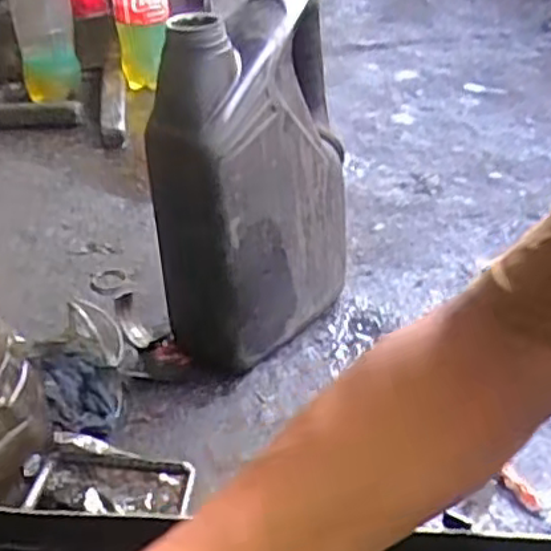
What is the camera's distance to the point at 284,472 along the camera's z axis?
35.8 centimetres

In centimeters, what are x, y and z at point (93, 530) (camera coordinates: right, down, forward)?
(-14.1, 19.8, 59.1)

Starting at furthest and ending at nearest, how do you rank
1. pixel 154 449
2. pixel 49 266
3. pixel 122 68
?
1. pixel 122 68
2. pixel 49 266
3. pixel 154 449

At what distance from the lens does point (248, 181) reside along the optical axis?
26.49 inches

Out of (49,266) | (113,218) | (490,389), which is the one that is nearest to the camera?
(490,389)

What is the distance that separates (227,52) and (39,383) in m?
0.351

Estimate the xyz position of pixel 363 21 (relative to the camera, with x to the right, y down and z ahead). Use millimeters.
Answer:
(199, -576, 1749)

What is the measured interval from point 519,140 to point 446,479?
97.2cm

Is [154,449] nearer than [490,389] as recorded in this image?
No

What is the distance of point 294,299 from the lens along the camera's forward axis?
80.4 cm

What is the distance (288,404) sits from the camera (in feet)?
2.471

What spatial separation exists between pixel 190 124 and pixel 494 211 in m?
0.558

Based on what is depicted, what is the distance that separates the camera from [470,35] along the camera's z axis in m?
1.666

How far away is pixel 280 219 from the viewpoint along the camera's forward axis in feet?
2.403

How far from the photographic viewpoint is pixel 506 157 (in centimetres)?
118.0

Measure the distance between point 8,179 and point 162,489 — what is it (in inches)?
28.99

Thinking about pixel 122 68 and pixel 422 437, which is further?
pixel 122 68

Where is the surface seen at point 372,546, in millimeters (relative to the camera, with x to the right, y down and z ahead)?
(47, 132, 372)

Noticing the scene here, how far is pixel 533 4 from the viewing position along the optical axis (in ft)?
5.926

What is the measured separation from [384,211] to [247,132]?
1.408ft

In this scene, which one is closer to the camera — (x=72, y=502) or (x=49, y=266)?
(x=72, y=502)

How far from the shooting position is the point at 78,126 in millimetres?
1357

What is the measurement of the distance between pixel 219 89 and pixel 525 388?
396 mm
